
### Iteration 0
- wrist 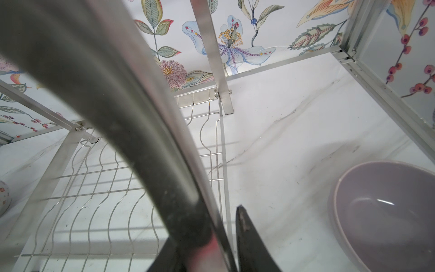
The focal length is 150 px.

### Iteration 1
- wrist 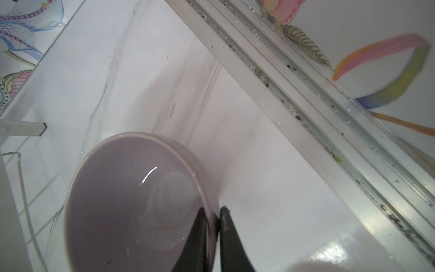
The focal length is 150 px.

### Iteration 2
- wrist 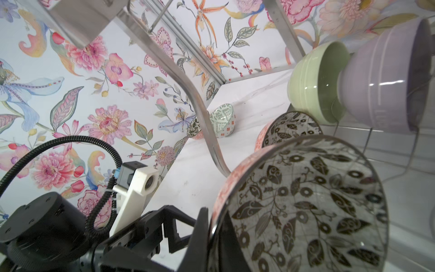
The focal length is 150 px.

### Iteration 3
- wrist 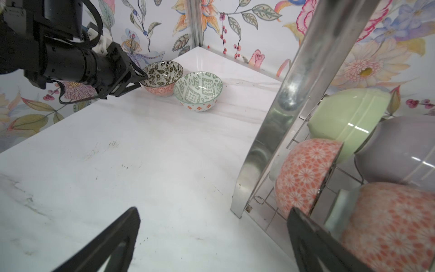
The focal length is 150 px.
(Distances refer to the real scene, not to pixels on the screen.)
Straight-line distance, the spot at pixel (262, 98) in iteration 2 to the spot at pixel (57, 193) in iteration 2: four hundred eighty-three millimetres.
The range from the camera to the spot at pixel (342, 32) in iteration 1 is one hundred twenty-three millimetres.
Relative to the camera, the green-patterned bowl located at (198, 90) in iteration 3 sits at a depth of four hundred nineteen millimetres.
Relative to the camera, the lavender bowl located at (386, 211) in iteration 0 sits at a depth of one hundred seventy-six millimetres.
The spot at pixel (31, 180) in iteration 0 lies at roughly four hundred six millimetres from the camera.
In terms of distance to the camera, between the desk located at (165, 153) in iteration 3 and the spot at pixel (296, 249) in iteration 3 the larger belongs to the desk located at (165, 153) in iteration 3.
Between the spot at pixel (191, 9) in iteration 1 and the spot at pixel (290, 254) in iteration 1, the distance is two hundred sixty millimetres.
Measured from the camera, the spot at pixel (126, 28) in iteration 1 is two hundred one millimetres away.
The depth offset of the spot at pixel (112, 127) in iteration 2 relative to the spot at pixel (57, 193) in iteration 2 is three hundred ninety-four millimetres.
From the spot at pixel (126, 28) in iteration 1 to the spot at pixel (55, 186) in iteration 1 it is two hundred twenty-six millimetres.
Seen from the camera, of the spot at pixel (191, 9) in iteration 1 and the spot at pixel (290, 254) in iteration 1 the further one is the spot at pixel (191, 9) in iteration 1.
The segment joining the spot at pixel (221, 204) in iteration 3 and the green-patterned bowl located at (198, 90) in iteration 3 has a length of two hundred seventy-six millimetres.
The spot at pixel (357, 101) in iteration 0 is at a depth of two hundred seventy-four millimetres.
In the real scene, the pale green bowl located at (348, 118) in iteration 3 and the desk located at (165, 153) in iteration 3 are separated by three hundred thirteen millimetres, point to point.
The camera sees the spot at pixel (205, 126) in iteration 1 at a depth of one hundred fifty-seven millimetres.
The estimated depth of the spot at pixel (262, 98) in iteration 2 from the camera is four hundred seventy-three millimetres.
